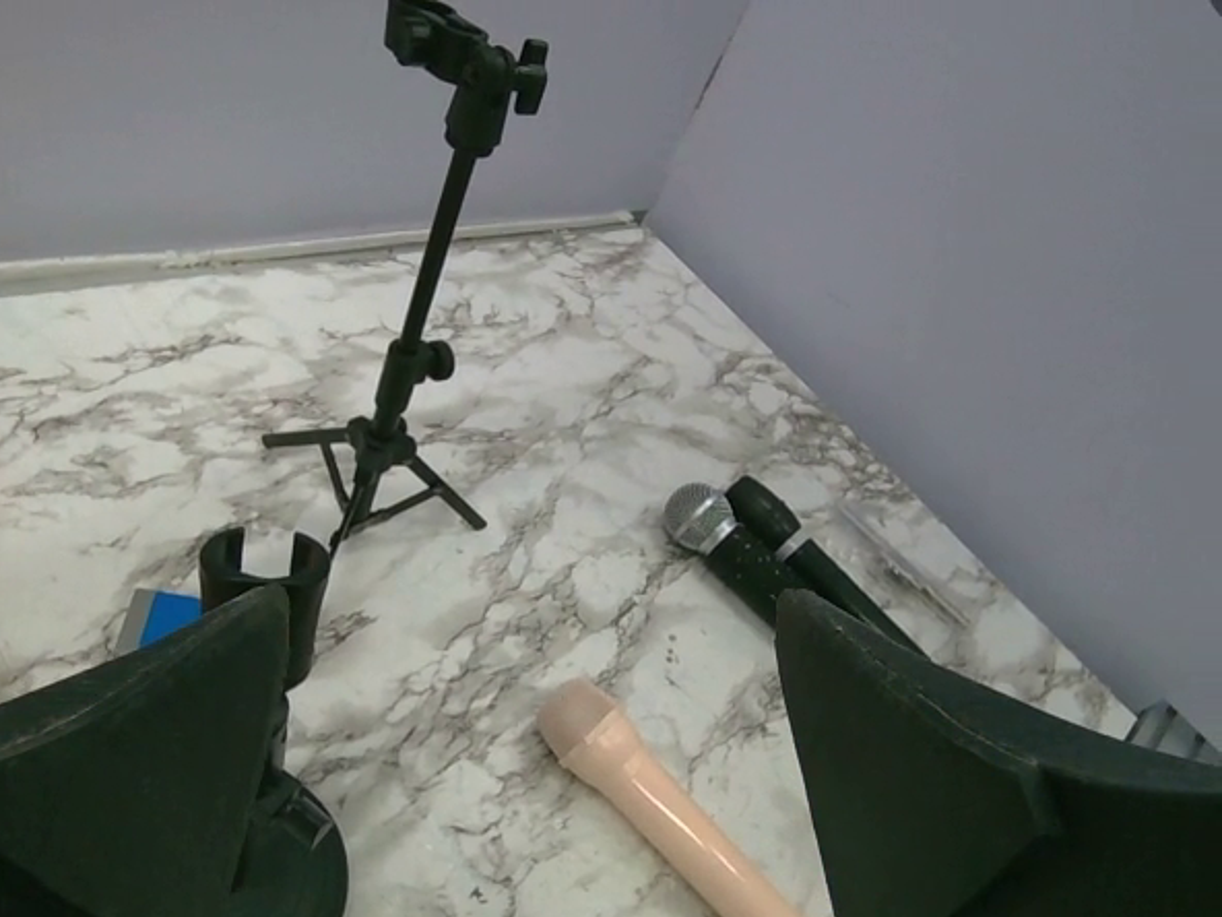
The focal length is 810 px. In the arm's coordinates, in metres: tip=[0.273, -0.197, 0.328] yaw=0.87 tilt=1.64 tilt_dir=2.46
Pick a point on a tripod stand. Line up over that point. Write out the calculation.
Tripod stand: pixel (430, 36)
Spot straight below the gripper: below the image
Error right in the image ~ -0.051 m
Error up in the image ~ 0.268 m
Image right, in the arm's axes = (cos(yaw), sin(yaw)) = (cos(0.87), sin(0.87)) = (0.645, 0.764)
Image up, in the arm's axes = (-sin(yaw), cos(yaw)) = (-0.764, 0.645)
Move = error right * image right + error up * image up = -0.051 * (0.645, 0.764) + 0.268 * (-0.764, 0.645) = (-0.238, 0.134) m
Target = tip + move = (0.273, -0.197) + (-0.238, 0.134) = (0.035, -0.063) m
Distance to move = sqrt((-0.238)**2 + 0.134**2) = 0.273 m
Already lined up (within 0.02 m)? 0.273 >= 0.02, so no
